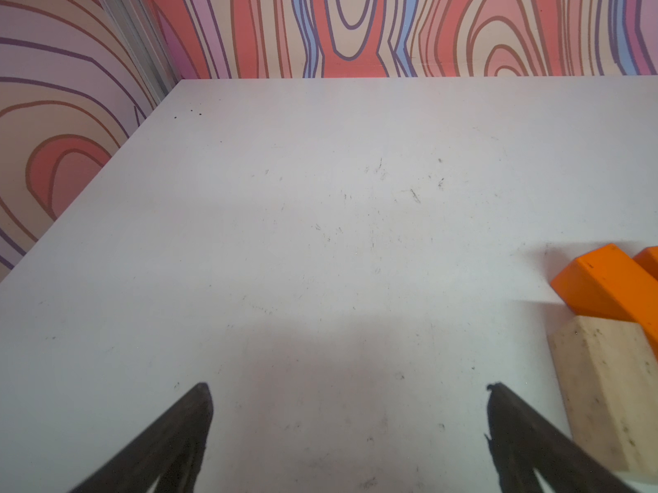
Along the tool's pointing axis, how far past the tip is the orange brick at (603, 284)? 6.0 centimetres
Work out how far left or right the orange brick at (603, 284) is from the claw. Right: 13.9 centimetres
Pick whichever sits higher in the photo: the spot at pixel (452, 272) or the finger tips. The spot at pixel (452, 272)
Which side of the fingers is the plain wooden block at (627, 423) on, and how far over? Right: 11.5 centimetres
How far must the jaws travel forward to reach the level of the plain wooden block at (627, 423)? 0.6 centimetres
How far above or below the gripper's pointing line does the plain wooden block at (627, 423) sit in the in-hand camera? Down: 2.5 centimetres
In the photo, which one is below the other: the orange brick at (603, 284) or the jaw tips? The jaw tips
